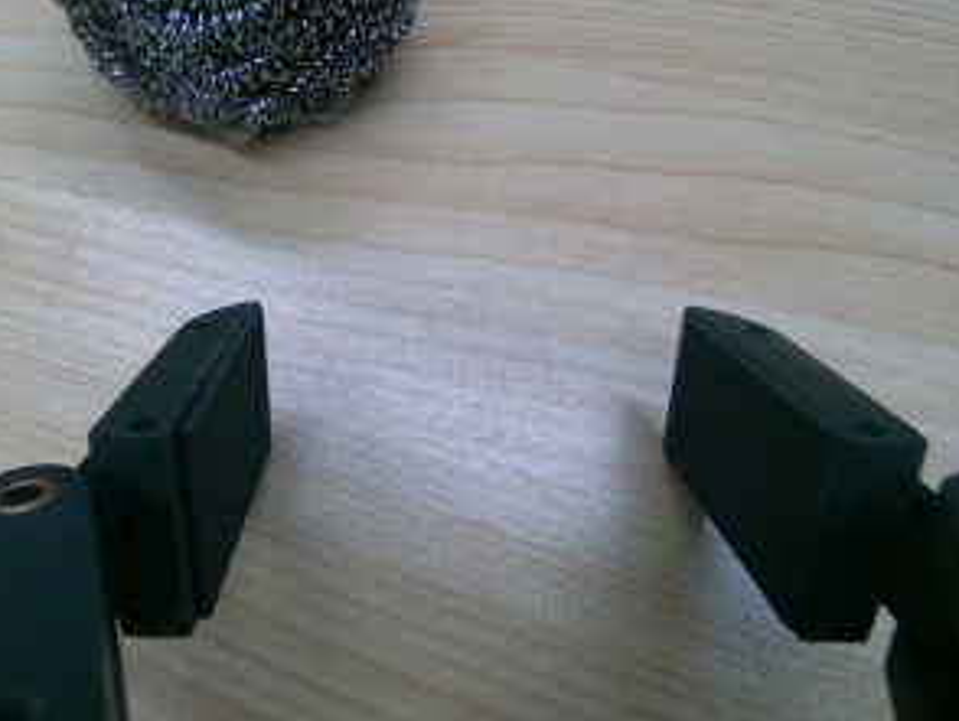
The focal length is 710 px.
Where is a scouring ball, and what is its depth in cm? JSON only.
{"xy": [239, 30], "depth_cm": 11.2}
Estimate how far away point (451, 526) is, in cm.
10.4
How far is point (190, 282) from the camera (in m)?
0.123
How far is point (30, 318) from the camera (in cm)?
11.9
